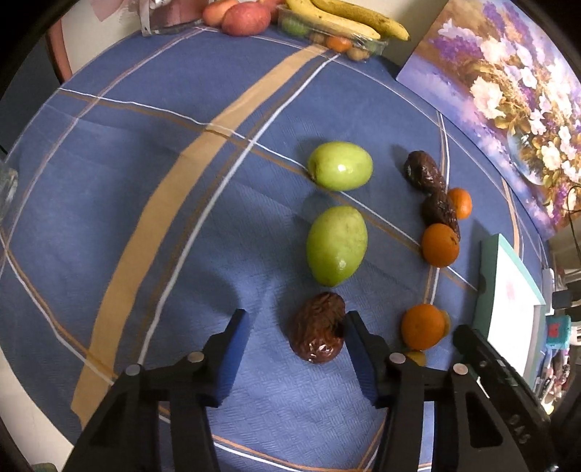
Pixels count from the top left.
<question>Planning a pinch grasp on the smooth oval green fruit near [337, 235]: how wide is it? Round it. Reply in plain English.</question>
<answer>Roughly 0.04 m.</answer>
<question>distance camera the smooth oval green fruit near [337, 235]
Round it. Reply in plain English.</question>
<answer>Roughly 0.12 m from the viewpoint.</answer>
